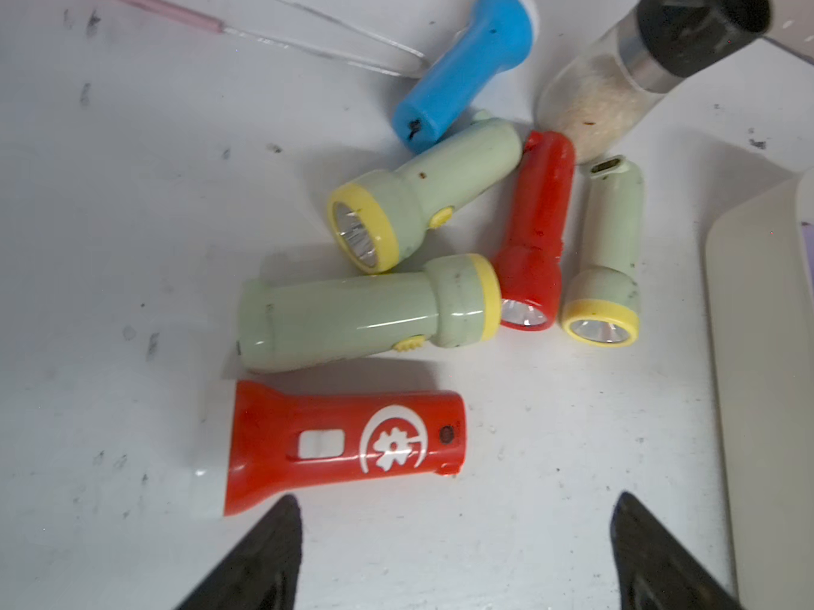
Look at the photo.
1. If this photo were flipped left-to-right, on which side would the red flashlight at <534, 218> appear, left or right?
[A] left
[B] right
A
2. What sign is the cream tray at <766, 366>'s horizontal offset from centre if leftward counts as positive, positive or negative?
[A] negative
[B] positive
A
